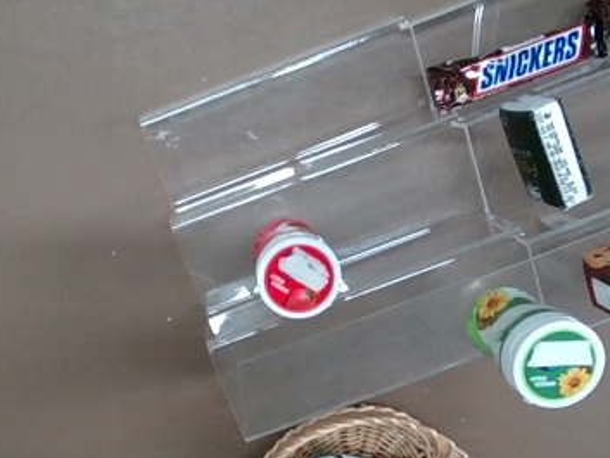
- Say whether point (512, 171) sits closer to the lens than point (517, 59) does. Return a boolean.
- false
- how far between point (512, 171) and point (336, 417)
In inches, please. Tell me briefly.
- Around 10.2 inches.
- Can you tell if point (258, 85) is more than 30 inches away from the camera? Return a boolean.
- false
